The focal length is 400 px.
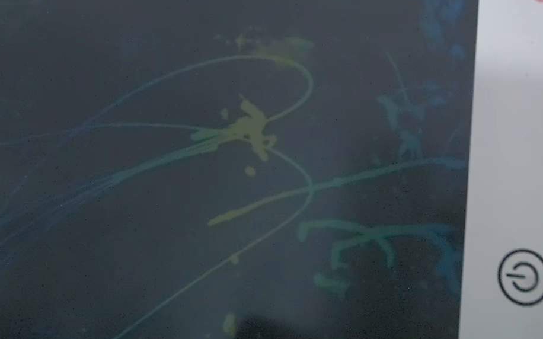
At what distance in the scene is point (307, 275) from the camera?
0.349ft

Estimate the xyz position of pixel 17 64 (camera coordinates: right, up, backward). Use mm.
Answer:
(-81, 33, -149)

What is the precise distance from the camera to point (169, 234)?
12.4 cm

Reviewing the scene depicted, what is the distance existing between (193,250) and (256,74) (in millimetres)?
50

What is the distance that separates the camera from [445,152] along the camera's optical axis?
95 millimetres

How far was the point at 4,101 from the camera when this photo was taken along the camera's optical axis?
0.492 ft

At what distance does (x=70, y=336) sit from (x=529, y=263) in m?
0.127

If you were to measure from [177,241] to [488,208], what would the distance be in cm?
8.5

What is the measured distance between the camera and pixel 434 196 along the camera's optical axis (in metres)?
0.095

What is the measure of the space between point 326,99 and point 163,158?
2.03 inches

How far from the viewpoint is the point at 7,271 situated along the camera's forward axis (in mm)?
144

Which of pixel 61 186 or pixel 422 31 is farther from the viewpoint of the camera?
pixel 61 186

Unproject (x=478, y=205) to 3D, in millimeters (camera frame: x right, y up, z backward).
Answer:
(51, -9, -91)

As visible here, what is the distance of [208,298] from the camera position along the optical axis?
4.58 inches

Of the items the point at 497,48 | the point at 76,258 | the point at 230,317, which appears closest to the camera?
the point at 497,48

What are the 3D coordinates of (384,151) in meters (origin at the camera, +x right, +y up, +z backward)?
(0.030, 0.004, -0.101)

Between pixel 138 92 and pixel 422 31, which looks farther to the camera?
pixel 138 92

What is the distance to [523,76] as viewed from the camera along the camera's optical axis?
8.9cm

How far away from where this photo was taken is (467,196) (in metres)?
0.092

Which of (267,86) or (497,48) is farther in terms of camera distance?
(267,86)

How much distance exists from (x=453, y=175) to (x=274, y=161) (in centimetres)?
4.8

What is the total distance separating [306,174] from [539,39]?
0.070m

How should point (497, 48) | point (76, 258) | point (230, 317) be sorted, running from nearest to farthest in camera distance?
1. point (497, 48)
2. point (230, 317)
3. point (76, 258)
